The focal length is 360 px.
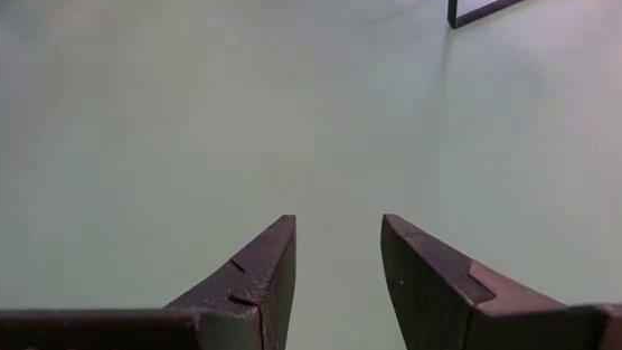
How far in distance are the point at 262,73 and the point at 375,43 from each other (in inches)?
4.11

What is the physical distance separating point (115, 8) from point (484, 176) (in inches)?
18.41

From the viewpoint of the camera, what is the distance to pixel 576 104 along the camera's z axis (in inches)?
9.62

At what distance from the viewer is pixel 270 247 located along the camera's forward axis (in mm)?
80

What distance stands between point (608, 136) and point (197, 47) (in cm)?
35.6

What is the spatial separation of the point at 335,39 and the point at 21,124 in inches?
13.43

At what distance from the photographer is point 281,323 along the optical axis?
7.9 cm

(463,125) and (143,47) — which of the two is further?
(143,47)

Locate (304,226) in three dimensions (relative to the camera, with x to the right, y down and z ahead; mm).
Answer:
(-4, 36, 251)

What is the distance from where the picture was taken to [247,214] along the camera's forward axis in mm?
267

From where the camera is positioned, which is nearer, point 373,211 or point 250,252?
point 250,252

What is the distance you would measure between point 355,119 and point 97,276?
0.230 meters

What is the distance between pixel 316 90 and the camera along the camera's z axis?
0.307 meters

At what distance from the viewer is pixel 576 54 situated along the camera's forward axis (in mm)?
263

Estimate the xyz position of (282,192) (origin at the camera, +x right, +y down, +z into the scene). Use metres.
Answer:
(-0.021, 0.013, 0.268)

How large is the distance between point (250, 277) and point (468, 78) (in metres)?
0.264

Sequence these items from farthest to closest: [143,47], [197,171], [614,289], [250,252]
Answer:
1. [143,47]
2. [197,171]
3. [614,289]
4. [250,252]

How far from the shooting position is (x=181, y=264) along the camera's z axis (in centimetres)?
26.1

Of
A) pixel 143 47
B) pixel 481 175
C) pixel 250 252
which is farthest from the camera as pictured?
pixel 143 47

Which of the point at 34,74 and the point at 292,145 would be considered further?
the point at 34,74

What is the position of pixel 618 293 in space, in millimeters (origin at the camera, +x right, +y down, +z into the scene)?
(163, 63, 189)

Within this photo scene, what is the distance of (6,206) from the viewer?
1.089ft

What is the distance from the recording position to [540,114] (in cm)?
24.7
